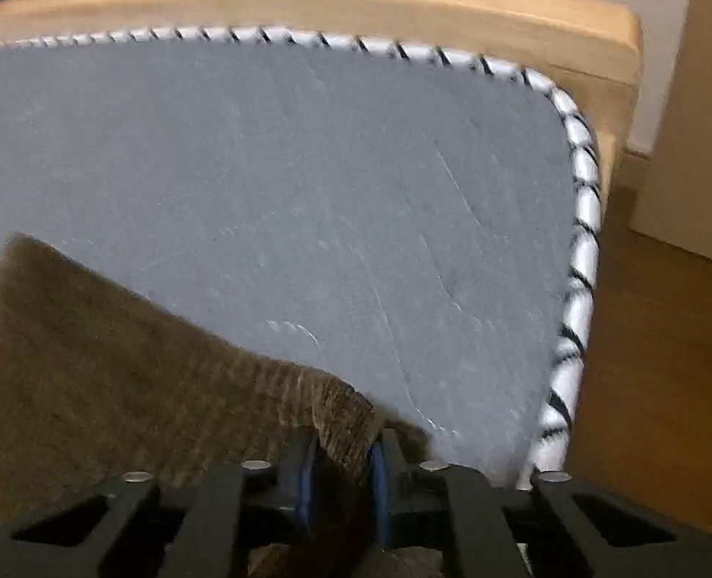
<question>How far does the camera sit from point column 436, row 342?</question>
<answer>215mm.</answer>
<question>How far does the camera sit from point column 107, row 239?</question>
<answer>279mm.</answer>
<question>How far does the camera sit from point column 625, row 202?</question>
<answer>773mm.</answer>
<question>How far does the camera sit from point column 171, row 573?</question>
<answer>60mm.</answer>
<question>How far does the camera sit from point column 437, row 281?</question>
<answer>235mm.</answer>
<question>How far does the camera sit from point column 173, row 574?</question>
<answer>59mm.</answer>
